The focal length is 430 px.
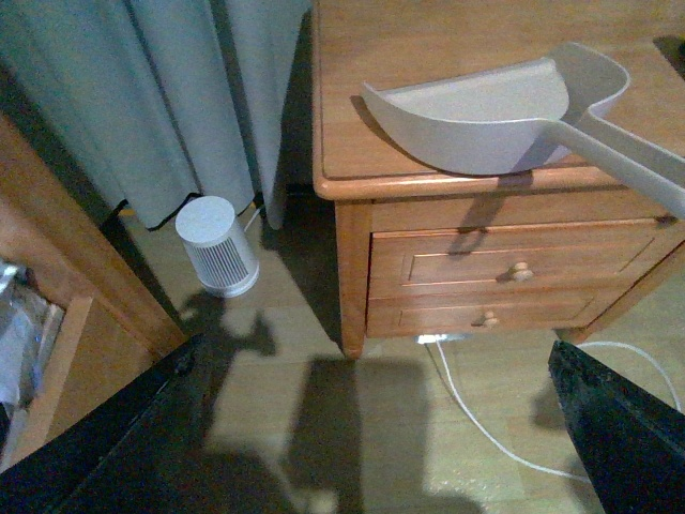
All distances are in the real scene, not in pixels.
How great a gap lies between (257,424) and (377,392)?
0.213 meters

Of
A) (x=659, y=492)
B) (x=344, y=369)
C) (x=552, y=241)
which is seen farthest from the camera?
(x=344, y=369)

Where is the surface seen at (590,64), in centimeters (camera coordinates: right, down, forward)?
(23.8, -18.9, 40.5)

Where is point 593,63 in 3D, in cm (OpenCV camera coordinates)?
(23.9, -18.9, 40.2)

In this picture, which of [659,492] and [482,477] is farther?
[482,477]

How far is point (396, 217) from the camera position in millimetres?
433

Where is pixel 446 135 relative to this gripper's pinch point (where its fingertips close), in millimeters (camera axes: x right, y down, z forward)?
(73, -120, 231)

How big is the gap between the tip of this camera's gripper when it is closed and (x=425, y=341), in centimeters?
72.8

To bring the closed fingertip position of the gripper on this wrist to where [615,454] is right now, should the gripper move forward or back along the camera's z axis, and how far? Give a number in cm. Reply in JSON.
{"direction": "back", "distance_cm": 2.1}

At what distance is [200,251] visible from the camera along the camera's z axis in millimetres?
749

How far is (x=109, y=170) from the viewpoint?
819 mm

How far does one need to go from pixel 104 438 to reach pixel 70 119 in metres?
0.826

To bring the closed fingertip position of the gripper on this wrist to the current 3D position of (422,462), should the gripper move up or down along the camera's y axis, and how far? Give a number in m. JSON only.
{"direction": "down", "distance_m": 0.300}

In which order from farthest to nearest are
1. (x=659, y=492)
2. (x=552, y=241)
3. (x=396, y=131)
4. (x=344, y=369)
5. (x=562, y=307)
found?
(x=344, y=369), (x=562, y=307), (x=552, y=241), (x=396, y=131), (x=659, y=492)

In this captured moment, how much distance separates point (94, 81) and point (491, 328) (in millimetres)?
732

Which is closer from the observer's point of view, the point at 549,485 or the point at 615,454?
the point at 615,454

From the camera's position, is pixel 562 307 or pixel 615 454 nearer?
pixel 615 454

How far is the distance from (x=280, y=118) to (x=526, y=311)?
1.753 feet

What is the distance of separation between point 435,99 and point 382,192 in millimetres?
122

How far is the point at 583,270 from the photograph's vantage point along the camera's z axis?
536 millimetres

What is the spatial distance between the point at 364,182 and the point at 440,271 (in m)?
0.195

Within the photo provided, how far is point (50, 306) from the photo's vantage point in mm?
432

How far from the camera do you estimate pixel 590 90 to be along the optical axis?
399mm

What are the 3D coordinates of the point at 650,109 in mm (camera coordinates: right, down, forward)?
(297, -147, 407)

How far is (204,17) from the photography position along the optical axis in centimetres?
61.3

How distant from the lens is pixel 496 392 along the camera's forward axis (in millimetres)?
742

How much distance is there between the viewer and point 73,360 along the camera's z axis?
1.331 ft
